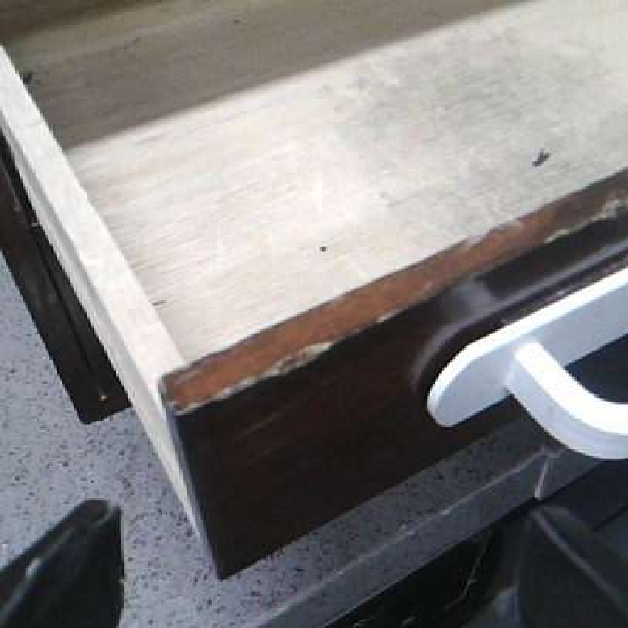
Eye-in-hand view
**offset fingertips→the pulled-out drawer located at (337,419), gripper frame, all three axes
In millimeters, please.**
right: 4 mm, up: 0 mm, forward: 46 mm

